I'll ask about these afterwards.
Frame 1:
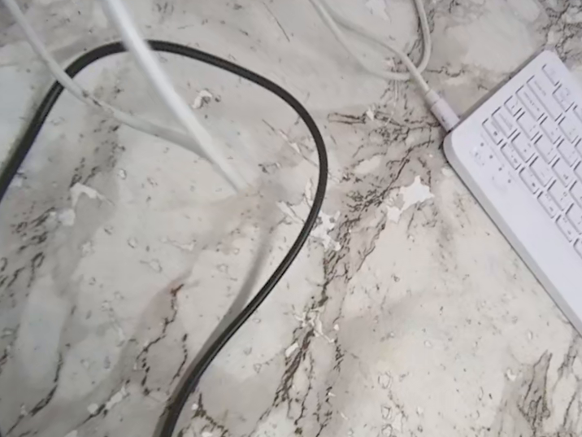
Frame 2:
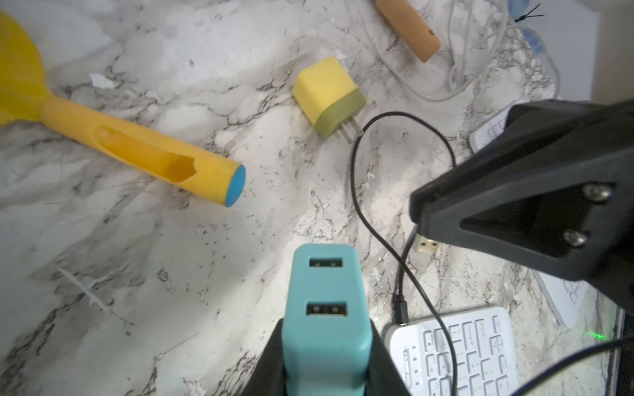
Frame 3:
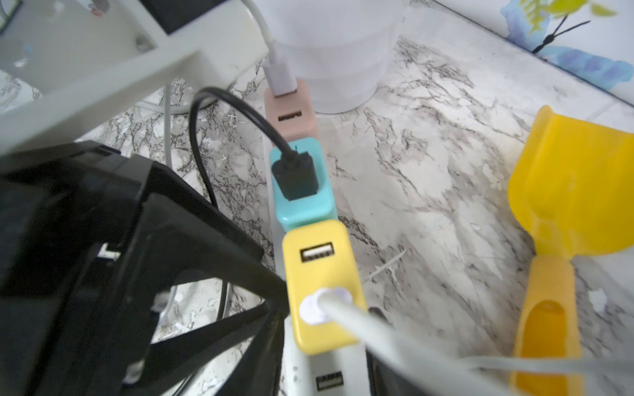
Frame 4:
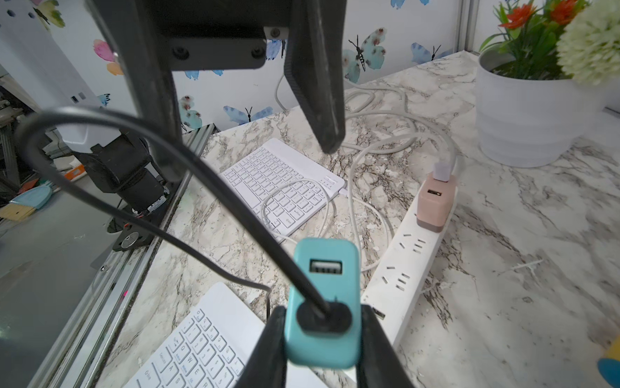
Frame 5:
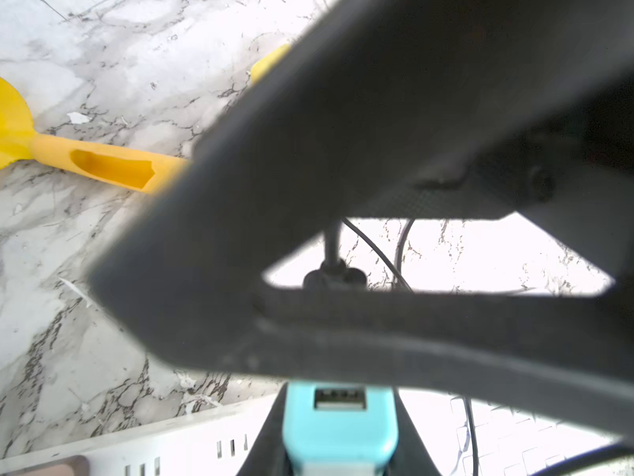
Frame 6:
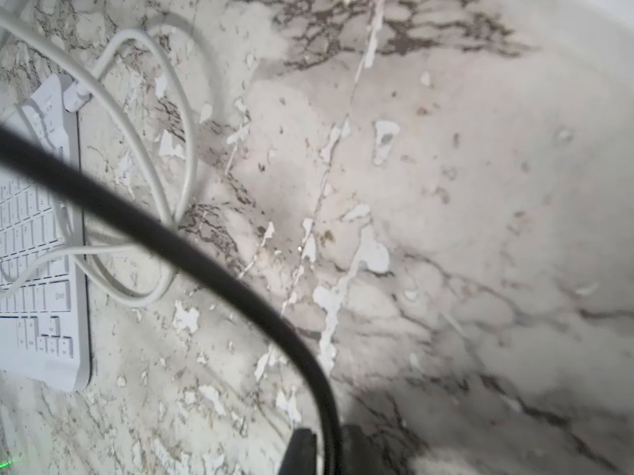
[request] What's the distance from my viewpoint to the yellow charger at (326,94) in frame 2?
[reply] 6.5 in
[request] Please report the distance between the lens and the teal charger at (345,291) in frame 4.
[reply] 3.1 in
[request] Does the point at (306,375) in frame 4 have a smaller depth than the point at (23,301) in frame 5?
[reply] no
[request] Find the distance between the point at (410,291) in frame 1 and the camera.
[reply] 9.5 in
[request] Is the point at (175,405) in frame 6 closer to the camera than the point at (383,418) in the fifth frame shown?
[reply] no
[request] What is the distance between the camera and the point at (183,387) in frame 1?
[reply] 7.4 in
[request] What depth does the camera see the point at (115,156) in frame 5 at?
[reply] 6.5 in
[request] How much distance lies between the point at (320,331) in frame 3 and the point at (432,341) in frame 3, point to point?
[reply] 3.2 in
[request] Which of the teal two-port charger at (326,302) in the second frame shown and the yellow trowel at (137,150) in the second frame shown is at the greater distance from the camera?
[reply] the yellow trowel
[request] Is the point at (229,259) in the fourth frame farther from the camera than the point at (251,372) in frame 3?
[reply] yes
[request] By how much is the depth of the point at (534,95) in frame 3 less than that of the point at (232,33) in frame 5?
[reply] 1.6 in
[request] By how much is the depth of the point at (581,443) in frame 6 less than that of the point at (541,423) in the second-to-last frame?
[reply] 4.5 in
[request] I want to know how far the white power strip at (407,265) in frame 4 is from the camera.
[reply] 9.2 in
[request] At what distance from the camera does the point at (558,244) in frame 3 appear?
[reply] 5.2 in
